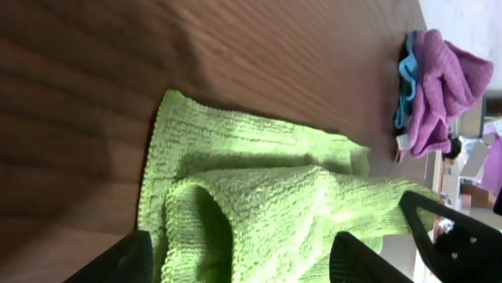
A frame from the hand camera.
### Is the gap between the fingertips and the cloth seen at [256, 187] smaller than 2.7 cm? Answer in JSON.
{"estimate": false}

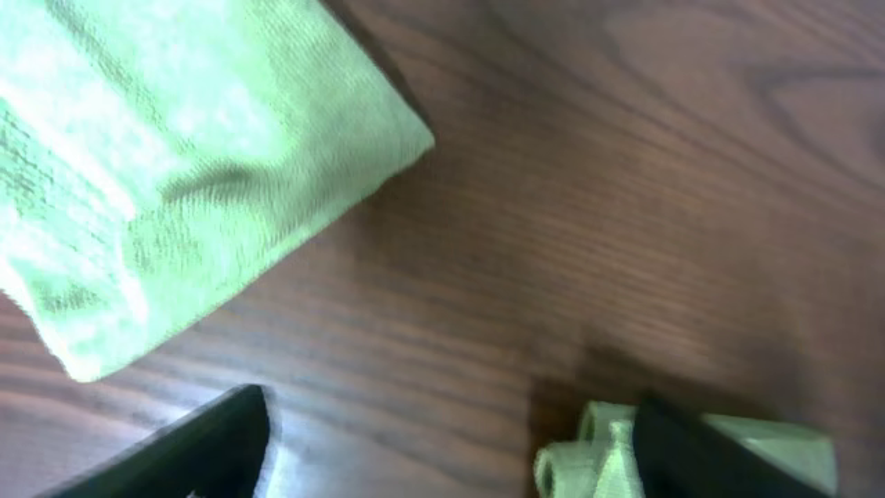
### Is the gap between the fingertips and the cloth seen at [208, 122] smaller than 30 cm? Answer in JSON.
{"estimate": true}

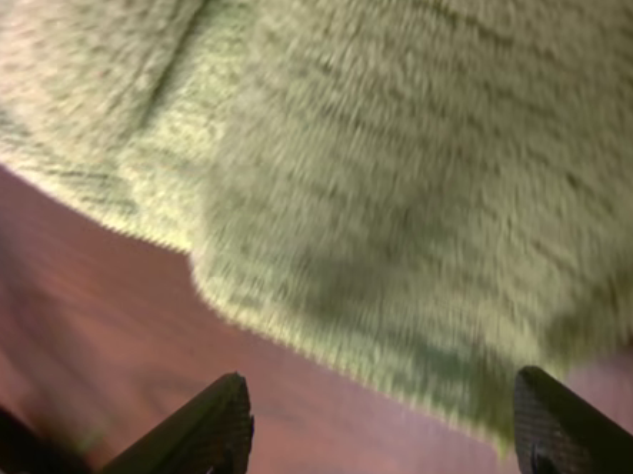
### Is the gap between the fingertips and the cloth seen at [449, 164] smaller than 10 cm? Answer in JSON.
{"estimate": true}

